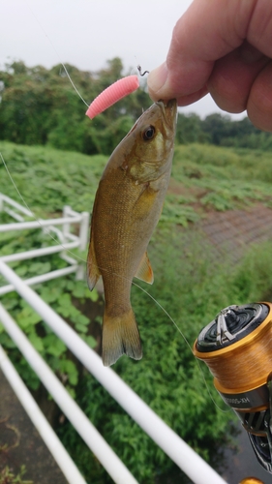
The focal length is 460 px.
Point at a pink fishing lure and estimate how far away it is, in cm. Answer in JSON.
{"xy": [112, 95], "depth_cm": 25.5}
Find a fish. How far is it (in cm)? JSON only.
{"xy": [130, 224], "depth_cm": 26.9}
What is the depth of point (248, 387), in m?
0.28
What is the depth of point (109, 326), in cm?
27.2
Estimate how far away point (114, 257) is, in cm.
27.1
